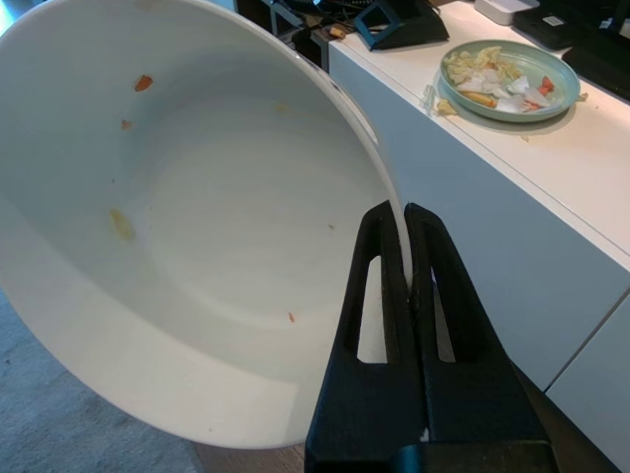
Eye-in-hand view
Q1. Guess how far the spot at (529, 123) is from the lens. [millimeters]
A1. 609 millimeters

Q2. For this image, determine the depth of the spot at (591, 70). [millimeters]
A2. 667 millimeters

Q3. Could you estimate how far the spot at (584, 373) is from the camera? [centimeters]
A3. 57.8 centimeters

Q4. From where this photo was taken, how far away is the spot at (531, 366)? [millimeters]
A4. 676 millimeters

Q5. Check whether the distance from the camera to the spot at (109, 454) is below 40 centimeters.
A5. nope

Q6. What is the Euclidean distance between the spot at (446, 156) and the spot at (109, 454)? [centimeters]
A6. 68.4 centimeters

